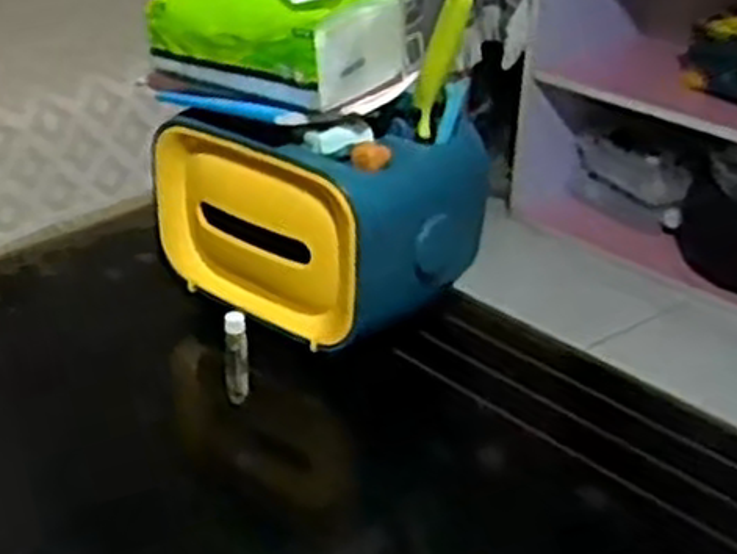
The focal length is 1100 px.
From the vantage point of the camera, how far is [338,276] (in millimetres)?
694

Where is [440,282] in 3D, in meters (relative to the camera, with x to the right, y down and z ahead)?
(0.047, 0.003, 0.756)

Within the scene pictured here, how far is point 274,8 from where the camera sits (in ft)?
2.143

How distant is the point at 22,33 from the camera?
68.25 inches

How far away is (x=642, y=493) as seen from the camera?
642 millimetres

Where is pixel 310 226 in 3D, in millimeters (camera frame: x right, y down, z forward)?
(-37, -32, 698)

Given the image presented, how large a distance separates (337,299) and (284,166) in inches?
3.64

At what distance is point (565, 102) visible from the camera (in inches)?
93.98

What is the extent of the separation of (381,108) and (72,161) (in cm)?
81.3

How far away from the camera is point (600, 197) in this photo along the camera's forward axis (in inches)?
98.80

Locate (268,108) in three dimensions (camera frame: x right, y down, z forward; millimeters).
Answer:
(-62, -104, 677)

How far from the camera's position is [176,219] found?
2.518 ft

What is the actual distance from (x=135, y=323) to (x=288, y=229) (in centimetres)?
18.8

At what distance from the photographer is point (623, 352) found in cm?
208.5

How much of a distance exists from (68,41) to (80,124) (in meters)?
0.336

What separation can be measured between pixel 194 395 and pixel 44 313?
13.2cm

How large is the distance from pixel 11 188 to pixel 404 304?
84.6 cm

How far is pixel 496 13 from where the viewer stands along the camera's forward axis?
7.471ft
